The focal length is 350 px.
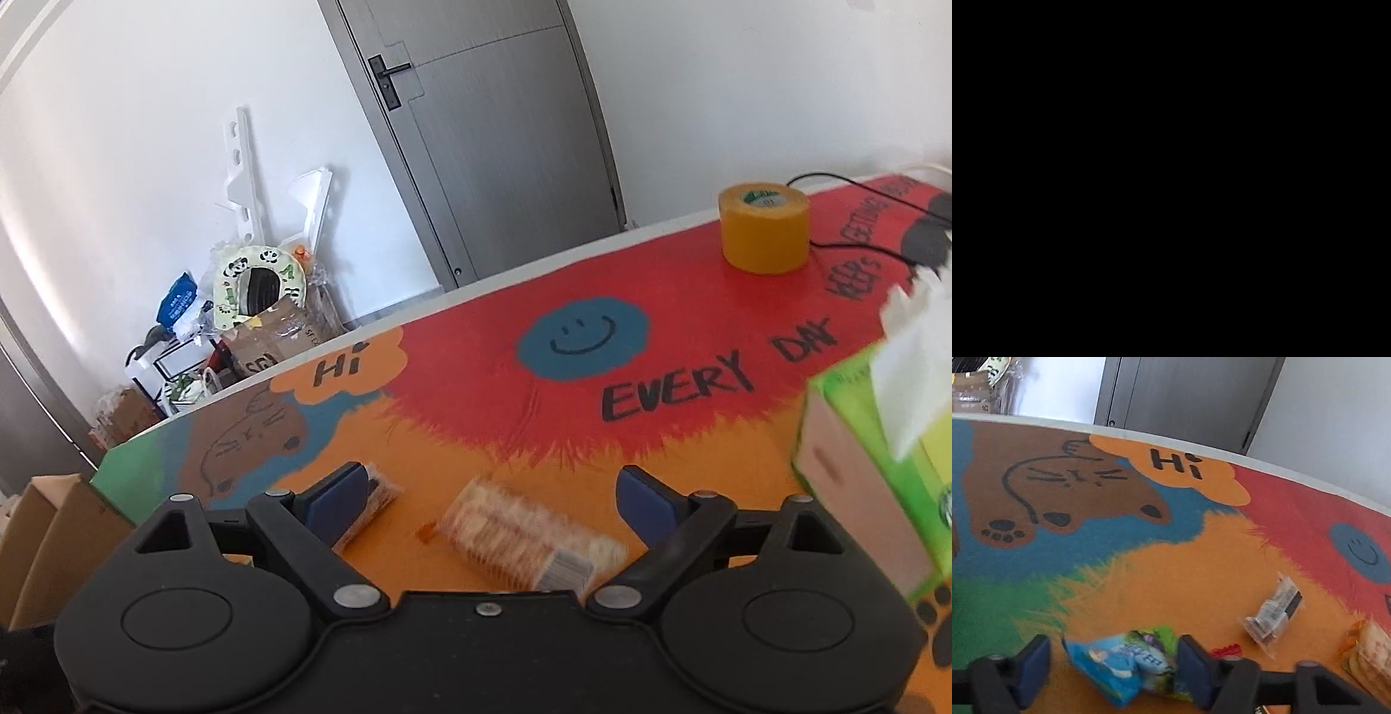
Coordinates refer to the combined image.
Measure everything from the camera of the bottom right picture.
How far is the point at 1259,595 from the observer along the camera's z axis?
0.230 meters

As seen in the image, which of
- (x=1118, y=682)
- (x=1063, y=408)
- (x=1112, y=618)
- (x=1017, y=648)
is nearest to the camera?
(x=1118, y=682)

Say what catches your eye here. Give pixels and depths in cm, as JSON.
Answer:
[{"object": "desk", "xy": [1166, 574], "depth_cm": 21.8}, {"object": "blue snack packet", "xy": [1126, 665], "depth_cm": 13.6}]

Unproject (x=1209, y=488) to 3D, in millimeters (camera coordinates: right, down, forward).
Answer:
(35, -43, 317)

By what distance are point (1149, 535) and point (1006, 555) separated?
98 millimetres

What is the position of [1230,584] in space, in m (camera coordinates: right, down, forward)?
(0.040, 0.032, 0.230)

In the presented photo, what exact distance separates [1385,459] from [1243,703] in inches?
43.98

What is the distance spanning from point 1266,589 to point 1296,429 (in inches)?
55.67

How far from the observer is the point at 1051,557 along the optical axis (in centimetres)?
19.9

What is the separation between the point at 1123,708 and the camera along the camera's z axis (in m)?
0.144

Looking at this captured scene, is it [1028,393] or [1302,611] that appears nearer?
[1302,611]

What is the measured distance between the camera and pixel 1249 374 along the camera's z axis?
5.375 ft

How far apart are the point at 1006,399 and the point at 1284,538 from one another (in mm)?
1577

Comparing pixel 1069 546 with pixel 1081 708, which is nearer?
pixel 1081 708

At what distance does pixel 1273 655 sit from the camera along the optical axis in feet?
0.637

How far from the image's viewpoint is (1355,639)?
205mm

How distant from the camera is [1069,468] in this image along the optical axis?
27.7 cm

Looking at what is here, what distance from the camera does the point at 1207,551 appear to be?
0.247 metres
